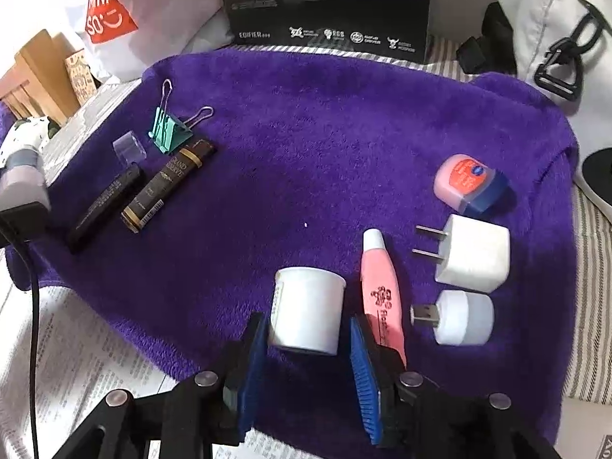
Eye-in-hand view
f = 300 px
Q1. A tight bounding box around the pink tube must grow to also include the white charger. Which side edge has to be pushed outward, the left or right one?
A1. Right

Q2. If the robot visits the white charger first and then the pink tube, which way does it travel between them, right or left?
A2. Left

Q3. Sliding the USB light straight sideways out of the frame, which way is the shorter trip, left or right?
A3. Right

